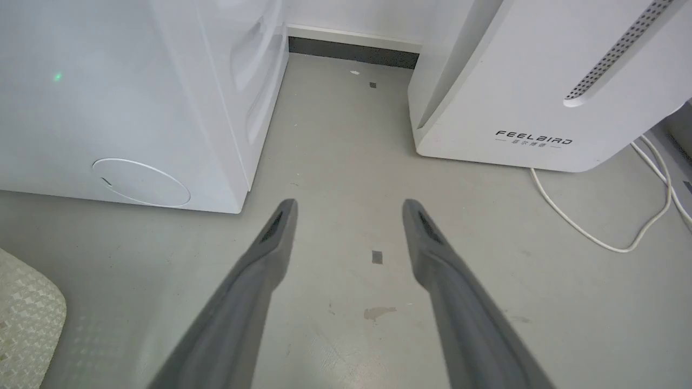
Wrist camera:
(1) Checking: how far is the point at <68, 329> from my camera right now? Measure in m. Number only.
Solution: 0.311
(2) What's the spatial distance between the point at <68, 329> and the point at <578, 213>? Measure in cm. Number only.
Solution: 84.2
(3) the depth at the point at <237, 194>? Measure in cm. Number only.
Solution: 37.7
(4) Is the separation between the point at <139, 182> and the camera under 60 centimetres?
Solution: Yes.
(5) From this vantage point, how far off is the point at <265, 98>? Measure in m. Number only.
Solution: 0.500
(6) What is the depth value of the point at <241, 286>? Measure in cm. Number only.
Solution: 7.2
